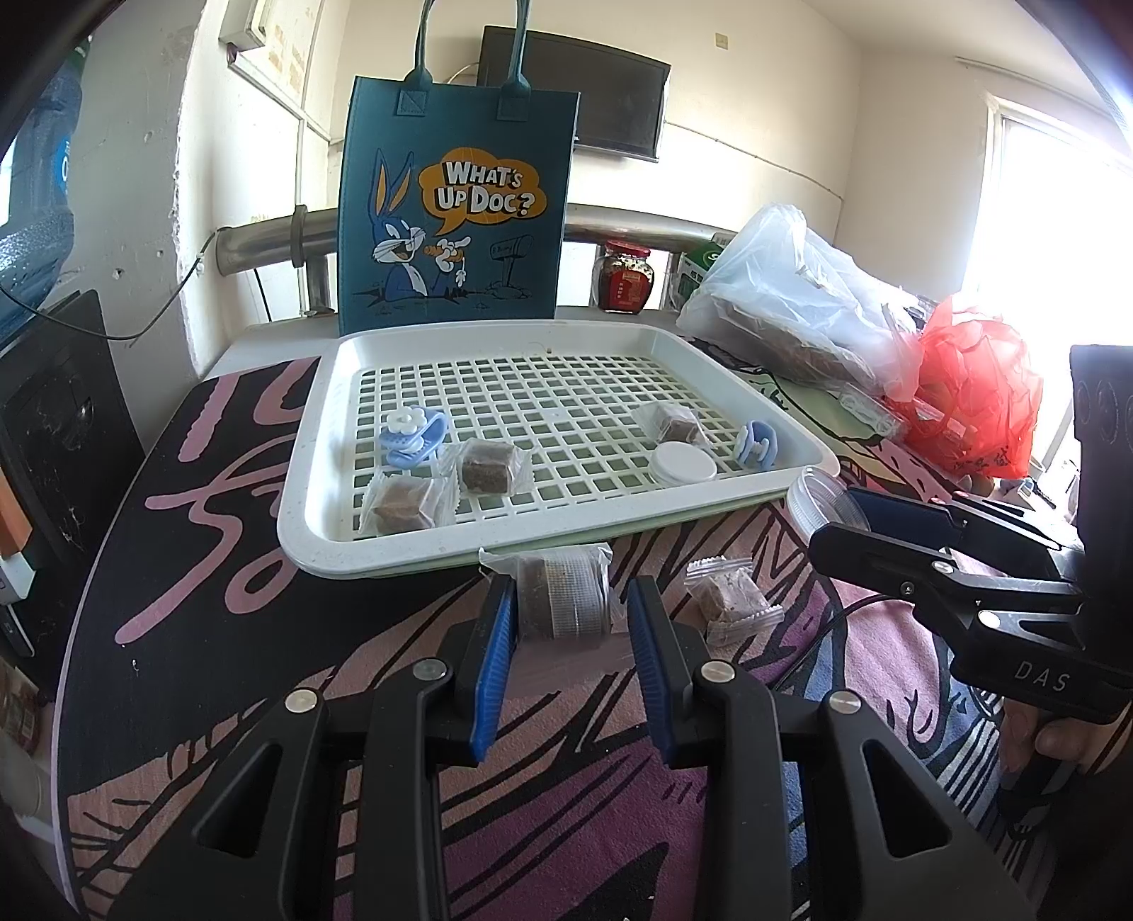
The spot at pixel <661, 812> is 0 cm above the work surface.
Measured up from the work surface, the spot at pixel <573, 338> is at 2 cm.
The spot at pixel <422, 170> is 18 cm above the work surface.
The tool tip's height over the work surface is 5 cm.
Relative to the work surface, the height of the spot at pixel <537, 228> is 11 cm.
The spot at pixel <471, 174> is 17 cm above the work surface.
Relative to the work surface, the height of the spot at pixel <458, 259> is 7 cm.
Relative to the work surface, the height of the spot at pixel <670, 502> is 4 cm.
